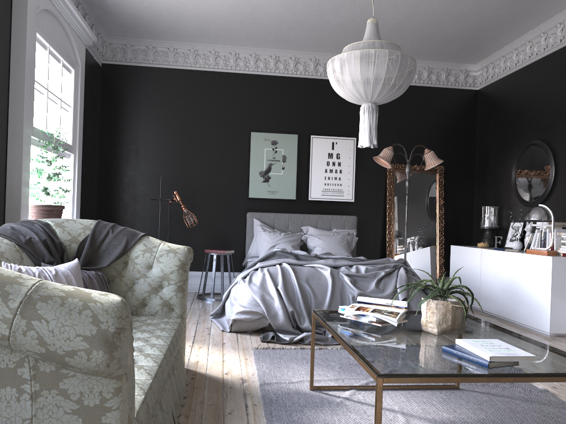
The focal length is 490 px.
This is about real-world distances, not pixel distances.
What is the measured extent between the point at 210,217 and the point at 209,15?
2981 mm

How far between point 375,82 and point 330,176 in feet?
12.9

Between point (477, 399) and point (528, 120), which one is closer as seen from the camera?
point (477, 399)

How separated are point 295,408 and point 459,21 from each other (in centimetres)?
562

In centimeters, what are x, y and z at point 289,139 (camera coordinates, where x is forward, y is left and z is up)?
(790, -10, 133)

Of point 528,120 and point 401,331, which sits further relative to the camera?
point 528,120

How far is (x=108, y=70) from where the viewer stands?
24.9ft

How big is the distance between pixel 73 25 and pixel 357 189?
15.5 ft

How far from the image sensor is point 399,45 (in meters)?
7.45

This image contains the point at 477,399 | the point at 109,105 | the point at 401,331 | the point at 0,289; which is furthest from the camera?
the point at 109,105

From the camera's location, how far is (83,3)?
20.3ft

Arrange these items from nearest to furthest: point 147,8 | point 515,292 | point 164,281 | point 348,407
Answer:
point 348,407
point 164,281
point 515,292
point 147,8

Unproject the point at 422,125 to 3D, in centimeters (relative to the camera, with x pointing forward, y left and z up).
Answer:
(823, -234, 163)

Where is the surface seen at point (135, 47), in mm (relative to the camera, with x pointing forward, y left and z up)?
(7597, 2284, 2710)

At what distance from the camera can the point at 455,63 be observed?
817 centimetres

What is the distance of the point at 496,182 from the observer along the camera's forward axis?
7703 mm

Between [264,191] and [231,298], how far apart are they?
2867mm

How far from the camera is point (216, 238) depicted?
7.81 m

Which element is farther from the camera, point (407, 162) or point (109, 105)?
point (407, 162)

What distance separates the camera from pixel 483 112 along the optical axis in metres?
8.15

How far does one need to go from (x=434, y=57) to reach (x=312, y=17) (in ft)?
8.15

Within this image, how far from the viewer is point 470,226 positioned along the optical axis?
834cm

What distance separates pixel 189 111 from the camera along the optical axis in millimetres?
7754
